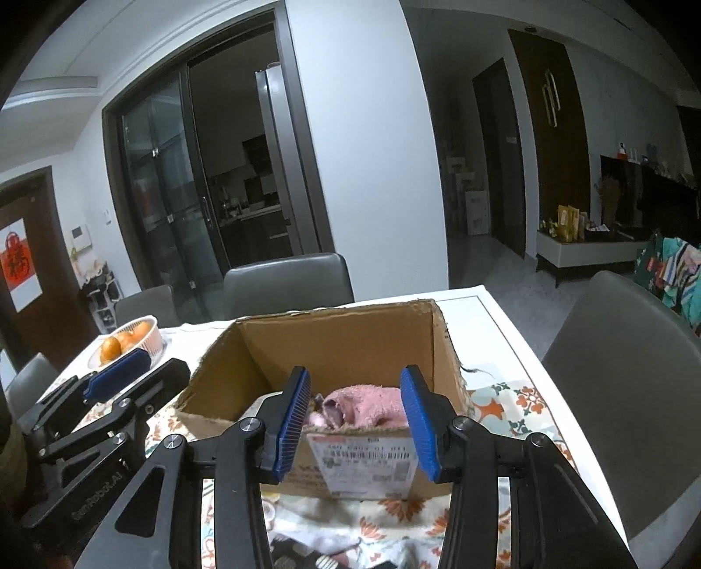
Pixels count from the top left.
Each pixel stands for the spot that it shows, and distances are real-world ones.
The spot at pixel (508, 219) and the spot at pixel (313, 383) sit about 3.099 metres from each other.
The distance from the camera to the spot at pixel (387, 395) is 0.285 metres.
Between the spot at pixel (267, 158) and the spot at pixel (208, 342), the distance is 3.325 metres.
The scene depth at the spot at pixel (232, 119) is 2.749 metres.
